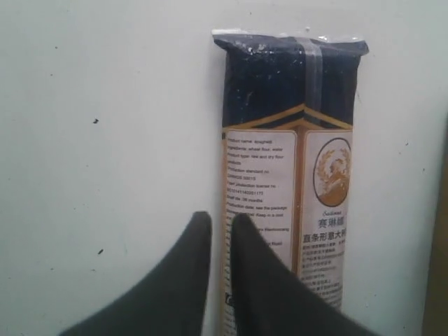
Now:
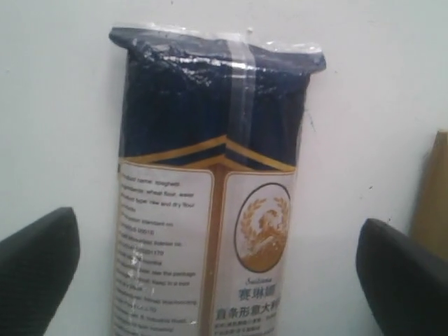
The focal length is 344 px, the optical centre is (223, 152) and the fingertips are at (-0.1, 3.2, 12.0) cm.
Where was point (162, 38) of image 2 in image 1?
[251, 39]
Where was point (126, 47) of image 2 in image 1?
[225, 48]
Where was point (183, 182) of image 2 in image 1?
[274, 140]
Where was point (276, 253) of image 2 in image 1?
[343, 192]
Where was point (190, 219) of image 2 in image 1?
[281, 167]
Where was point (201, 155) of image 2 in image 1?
[286, 119]
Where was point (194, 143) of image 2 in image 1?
[282, 111]
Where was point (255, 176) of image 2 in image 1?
[326, 133]
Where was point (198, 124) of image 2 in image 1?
[284, 97]
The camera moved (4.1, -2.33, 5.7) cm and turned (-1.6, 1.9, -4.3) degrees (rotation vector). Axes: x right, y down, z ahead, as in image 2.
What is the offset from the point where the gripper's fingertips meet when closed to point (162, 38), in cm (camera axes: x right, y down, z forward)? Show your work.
In image 1: (251, 39)
Lens distortion: small
Without the rotation = (251, 39) rotated by (1.6, -1.9, 4.3) degrees = (249, 31)
Disparity in x = 249 - 162 = 87 px
Pixels from centre = 249 - 223 = 26 px
Depth = (focal length · move right - pixels from centre · move ahead) / disparity = (344 · 4.1 - 26 · 5.7) / 87 = (1410.4 - 148.2) / 87 = 1262.2 / 87 = 14.5 cm
Right of the camera = (x - centre x) · depth / focal length = (162 - 223) · 14.5 / 344 = -2.6 cm
Down from the camera = (y - centre y) · depth / focal length = (38 - 152) · 14.5 / 344 = -4.8 cm
Offset = (right, down, depth) - fingertips = (-2.6, -4.8, 14.5) - (-0.1, 3.2, 12.0) = (-2.5, -8.0, 2.5) cm
Between the fingers? no
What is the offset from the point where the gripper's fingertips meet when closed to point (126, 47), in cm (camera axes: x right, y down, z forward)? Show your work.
In image 1: (225, 48)
Lens distortion: small
Without the rotation = (225, 48) rotated by (1.6, -1.9, 4.3) degrees = (222, 37)
Disparity in x = 222 - 126 = 96 px
Pixels from centre = 222 - 223 = -1 px
Depth = (focal length · move right - pixels from centre · move ahead) / disparity = (344 · 4.1 - (-1) · 5.7) / 96 = (1410.4 - (-5.7)) / 96 = 1416.1 / 96 = 14.8 cm
Right of the camera = (x - centre x) · depth / focal length = (126 - 223) · 14.8 / 344 = -4.2 cm
Down from the camera = (y - centre y) · depth / focal length = (47 - 152) · 14.8 / 344 = -4.5 cm
Offset = (right, down, depth) - fingertips = (-4.2, -4.5, 14.8) - (-0.1, 3.2, 12.0) = (-4.1, -7.7, 2.8) cm
Between the fingers? no
